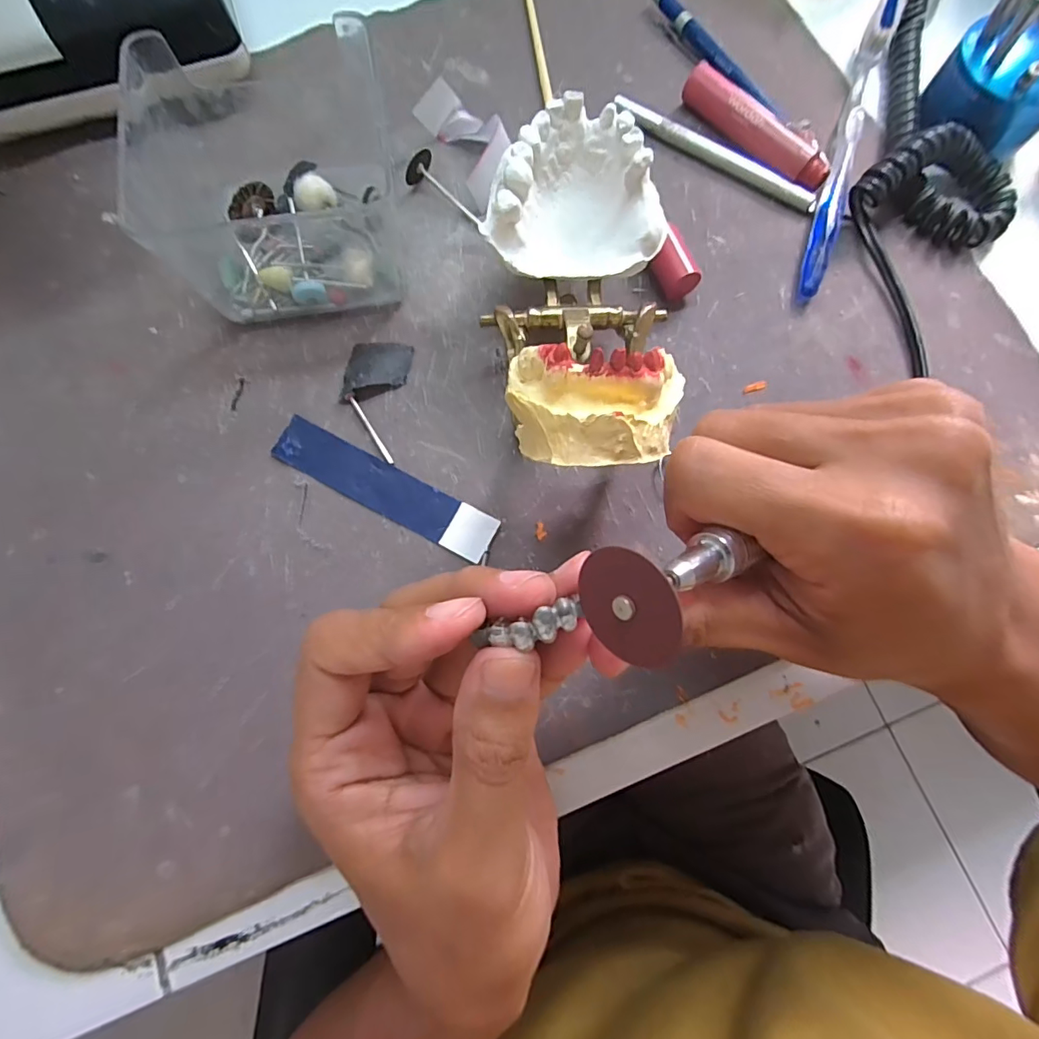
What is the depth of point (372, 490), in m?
0.216
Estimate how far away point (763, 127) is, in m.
0.252
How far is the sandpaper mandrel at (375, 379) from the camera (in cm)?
22.7
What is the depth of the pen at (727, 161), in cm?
26.0
